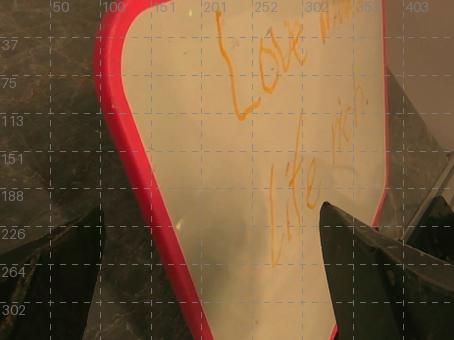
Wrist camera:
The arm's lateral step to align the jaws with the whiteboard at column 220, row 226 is 0.4 cm to the right.
